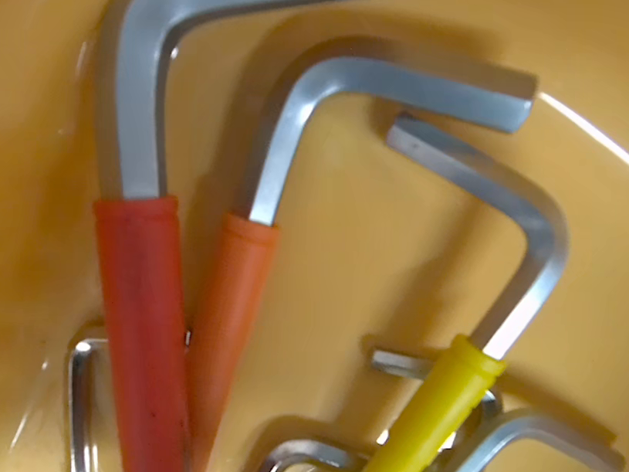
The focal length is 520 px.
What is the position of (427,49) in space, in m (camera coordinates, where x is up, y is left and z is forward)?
(0.027, -0.016, 0.095)

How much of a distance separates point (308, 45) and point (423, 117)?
0.023m

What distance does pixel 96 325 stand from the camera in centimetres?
10.1

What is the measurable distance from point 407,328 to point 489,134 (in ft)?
0.117

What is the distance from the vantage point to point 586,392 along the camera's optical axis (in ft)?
0.372

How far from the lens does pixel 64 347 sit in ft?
0.333

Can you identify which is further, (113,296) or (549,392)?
(549,392)

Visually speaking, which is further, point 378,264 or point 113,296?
point 378,264

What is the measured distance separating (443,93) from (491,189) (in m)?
0.017

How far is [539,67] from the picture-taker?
0.327 feet

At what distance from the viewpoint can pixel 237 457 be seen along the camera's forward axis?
111 millimetres

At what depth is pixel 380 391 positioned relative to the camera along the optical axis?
11.0cm

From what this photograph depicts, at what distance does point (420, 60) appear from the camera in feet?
0.305

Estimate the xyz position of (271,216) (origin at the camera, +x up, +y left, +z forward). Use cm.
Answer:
(0.3, 0.9, 9.6)

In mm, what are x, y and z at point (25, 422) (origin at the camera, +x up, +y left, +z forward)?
(-39, 65, 103)

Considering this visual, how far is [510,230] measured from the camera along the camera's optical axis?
106 millimetres

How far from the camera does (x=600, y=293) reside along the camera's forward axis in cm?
11.0

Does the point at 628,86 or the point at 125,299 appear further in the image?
the point at 628,86

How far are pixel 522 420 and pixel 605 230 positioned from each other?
36 millimetres

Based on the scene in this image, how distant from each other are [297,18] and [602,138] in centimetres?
5.5
